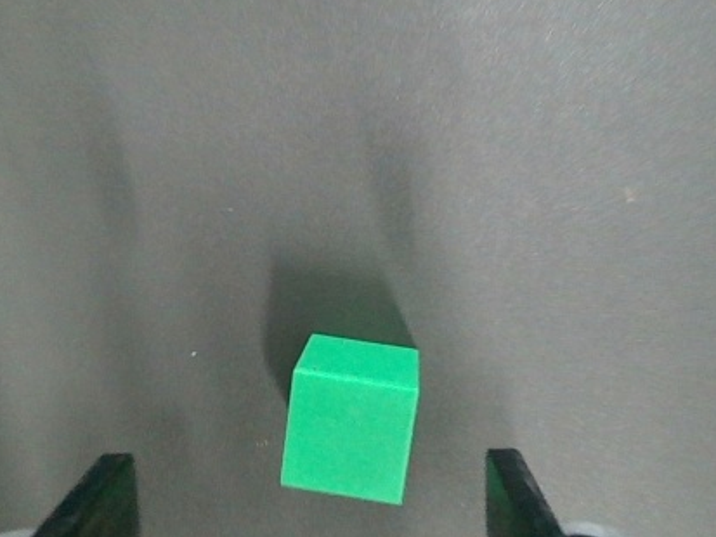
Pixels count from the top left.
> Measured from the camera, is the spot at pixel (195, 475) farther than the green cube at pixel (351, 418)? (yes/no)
Yes
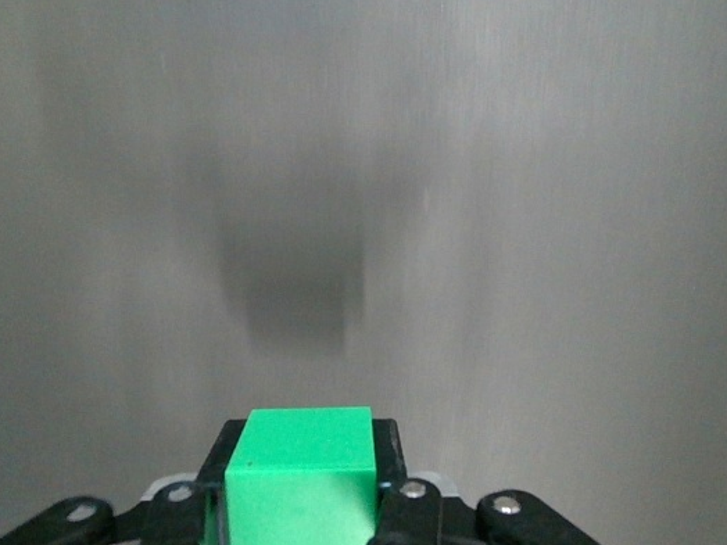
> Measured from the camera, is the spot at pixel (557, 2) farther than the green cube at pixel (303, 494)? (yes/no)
Yes
